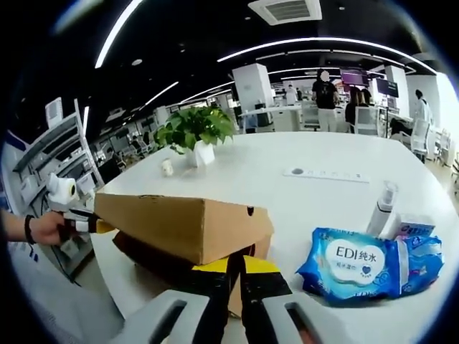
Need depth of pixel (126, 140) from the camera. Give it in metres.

roughly 4.839 m

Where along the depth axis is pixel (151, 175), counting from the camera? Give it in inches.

roughly 33.0 in

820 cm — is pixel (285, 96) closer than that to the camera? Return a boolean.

true

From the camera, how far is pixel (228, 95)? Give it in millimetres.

roughly 5458 mm

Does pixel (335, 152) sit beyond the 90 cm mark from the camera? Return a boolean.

false

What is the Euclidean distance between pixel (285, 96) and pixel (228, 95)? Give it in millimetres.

roughly 2312 mm

